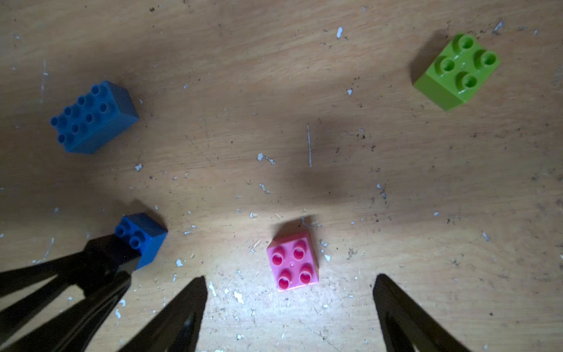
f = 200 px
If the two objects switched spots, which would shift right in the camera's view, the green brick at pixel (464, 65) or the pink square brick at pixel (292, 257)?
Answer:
The pink square brick
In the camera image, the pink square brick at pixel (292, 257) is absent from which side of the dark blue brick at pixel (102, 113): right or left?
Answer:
Left
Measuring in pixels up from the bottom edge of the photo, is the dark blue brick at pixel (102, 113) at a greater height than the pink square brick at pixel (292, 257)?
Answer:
Yes
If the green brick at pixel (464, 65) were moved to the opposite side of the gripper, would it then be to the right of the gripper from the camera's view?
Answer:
No
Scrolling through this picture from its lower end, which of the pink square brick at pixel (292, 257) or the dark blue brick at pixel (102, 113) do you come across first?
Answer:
The pink square brick
